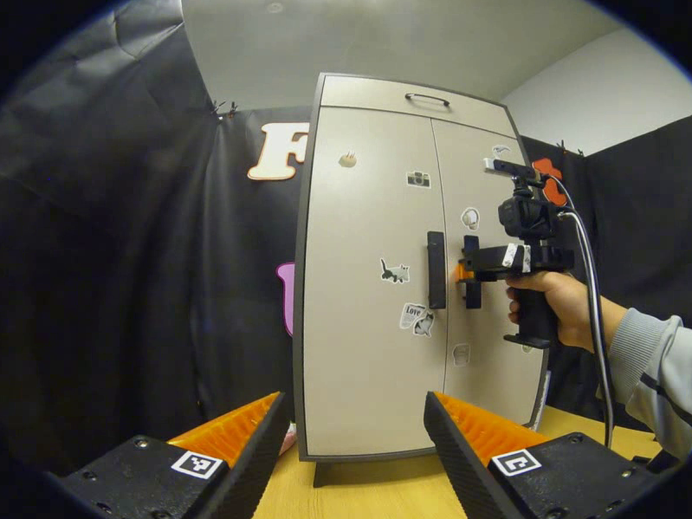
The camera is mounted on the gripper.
Query: Find the difference in distance from the camera, point column 546, row 113 versus point column 236, row 308.
Result: ~0.623 meters
Query: Looking at this photo, what's the depth of point column 177, row 364?
Result: ~0.668 meters
Query: What's the distance from my viewpoint to point column 464, row 385?
Result: ~0.431 meters
Query: i need the depth for point column 357, row 106
Result: ~0.517 meters
Query: depth from camera for point column 470, row 192
Result: ~0.493 meters
